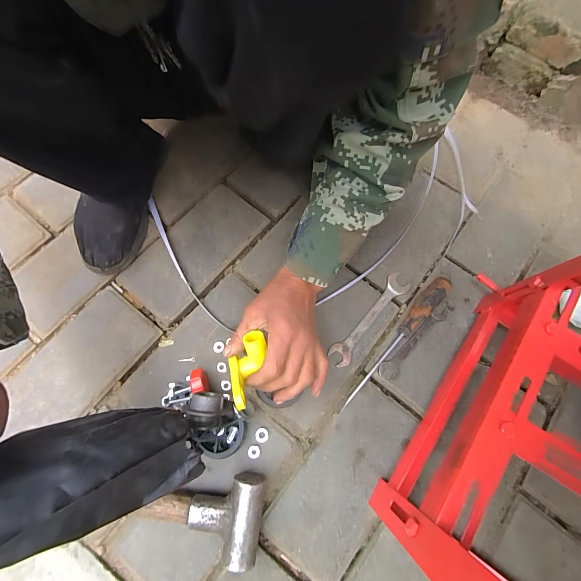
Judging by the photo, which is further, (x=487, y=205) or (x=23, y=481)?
(x=487, y=205)

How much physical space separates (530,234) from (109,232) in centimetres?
69.6

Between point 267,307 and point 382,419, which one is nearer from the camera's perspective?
point 267,307

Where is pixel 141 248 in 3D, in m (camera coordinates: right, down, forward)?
(-0.239, -0.067, 0.492)

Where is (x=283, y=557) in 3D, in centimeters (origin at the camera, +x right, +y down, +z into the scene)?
(-0.8, 33.0, 37.9)

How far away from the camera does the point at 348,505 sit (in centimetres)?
39.5

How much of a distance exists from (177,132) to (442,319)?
56.3cm

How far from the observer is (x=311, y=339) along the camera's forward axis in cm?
35.8

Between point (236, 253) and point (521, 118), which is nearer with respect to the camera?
point (236, 253)

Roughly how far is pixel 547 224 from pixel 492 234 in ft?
0.395

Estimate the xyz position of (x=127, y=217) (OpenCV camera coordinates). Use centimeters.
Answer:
(-24.4, -10.9, 45.9)

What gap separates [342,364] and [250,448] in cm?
16.8

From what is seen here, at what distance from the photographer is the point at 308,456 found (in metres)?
0.411

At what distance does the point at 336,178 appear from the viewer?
0.346 m

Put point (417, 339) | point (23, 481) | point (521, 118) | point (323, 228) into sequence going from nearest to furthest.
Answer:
point (23, 481)
point (323, 228)
point (417, 339)
point (521, 118)

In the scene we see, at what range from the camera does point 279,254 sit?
1.650 ft

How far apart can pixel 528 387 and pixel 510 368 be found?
0.074ft

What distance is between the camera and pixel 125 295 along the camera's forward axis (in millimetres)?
476

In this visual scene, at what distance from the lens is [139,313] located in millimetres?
461

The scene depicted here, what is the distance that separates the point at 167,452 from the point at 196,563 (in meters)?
0.218

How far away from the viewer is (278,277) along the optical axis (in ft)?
1.250

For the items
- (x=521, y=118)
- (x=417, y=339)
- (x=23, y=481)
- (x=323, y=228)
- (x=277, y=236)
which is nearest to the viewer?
(x=23, y=481)

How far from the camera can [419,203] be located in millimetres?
537
